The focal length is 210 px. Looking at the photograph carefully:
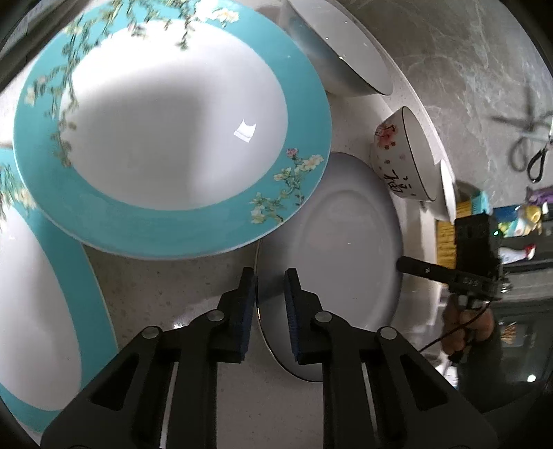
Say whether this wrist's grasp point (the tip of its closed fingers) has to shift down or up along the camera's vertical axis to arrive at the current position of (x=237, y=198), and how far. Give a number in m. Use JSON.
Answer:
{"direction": "up", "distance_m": 0.050}

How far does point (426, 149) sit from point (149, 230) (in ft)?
1.208

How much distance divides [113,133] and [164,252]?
0.302 feet

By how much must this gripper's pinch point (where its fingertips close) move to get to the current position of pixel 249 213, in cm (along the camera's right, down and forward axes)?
(-1.2, -4.0, -0.6)

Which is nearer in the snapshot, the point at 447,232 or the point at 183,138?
the point at 183,138

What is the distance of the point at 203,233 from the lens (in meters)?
0.105

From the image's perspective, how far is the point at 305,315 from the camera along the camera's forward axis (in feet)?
0.272

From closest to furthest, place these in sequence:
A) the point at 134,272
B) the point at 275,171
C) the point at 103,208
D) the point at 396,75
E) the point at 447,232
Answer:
the point at 103,208 < the point at 134,272 < the point at 275,171 < the point at 396,75 < the point at 447,232

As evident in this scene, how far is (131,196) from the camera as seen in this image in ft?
0.356

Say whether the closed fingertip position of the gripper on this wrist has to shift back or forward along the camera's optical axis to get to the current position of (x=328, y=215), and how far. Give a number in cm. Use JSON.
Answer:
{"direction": "forward", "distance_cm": 5.1}

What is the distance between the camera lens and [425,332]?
401 mm

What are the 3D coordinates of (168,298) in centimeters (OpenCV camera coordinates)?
(-6.4, 4.8, 11.6)

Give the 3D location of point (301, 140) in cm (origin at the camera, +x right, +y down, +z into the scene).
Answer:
(2.4, -6.5, 16.0)

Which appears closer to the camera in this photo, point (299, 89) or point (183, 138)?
point (183, 138)

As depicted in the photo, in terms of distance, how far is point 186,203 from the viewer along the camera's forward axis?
126 millimetres

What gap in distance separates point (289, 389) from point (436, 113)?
547mm

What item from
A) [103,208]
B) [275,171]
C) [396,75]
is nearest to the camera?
[103,208]

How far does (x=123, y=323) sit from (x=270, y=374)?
12.4 cm

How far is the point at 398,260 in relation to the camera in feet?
0.816

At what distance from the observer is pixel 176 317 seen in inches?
4.63

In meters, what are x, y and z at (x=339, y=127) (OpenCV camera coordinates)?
(0.081, -0.112, 0.227)

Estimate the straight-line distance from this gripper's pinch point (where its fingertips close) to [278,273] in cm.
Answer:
1.3

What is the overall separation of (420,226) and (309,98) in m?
0.360

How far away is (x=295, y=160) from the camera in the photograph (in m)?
0.152

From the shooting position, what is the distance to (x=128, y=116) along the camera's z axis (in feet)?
0.351

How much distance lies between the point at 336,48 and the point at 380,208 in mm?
187

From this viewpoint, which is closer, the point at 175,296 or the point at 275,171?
the point at 175,296
